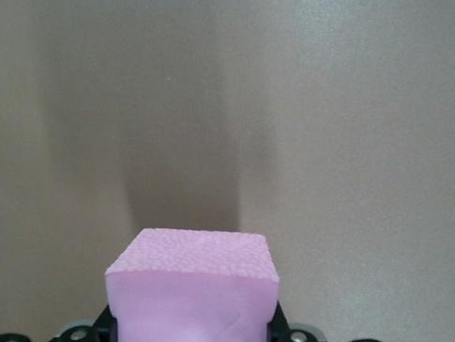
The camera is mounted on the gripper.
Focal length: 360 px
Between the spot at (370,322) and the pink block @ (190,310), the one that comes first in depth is the pink block @ (190,310).
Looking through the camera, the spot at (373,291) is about 224 mm away.
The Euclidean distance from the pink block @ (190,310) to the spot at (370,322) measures 153 mm.
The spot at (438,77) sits 216 mm from the camera.
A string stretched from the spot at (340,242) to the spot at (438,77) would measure 113 mm.
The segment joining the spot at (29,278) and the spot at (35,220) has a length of 42 mm.
